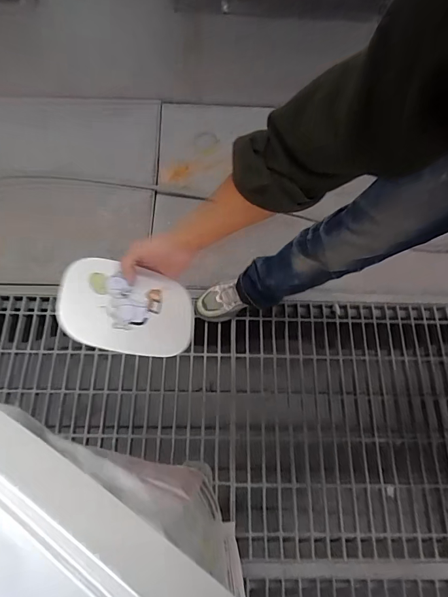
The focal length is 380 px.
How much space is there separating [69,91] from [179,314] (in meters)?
1.188

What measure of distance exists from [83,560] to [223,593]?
16.1 cm

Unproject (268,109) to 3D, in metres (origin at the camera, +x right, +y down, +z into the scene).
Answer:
(0.165, -0.705, 1.415)

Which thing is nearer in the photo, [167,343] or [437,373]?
[167,343]

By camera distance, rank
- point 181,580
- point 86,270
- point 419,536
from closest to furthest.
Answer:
point 181,580
point 86,270
point 419,536

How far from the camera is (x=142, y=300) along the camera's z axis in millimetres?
563

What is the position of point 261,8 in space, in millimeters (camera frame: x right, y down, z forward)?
(104, -811, 1058)

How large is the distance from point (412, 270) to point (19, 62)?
143.9 centimetres

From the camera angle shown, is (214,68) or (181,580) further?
(214,68)

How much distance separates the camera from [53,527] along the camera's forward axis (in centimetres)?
42.2

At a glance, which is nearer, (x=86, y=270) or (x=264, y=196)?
(x=264, y=196)

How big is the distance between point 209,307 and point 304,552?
0.666 m

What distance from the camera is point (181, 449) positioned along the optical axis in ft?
3.789

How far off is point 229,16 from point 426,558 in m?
1.554

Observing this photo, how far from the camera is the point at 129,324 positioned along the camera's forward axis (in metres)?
0.534

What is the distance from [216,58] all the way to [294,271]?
2.677ft

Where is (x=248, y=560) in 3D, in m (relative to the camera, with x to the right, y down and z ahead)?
(0.058, 0.634, 0.939)

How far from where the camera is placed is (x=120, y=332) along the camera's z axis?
521 mm

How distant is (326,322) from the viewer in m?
1.161

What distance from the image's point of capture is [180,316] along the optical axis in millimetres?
580

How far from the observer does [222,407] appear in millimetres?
1293

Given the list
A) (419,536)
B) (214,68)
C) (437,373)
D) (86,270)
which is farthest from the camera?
(214,68)

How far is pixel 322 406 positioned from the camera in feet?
4.369
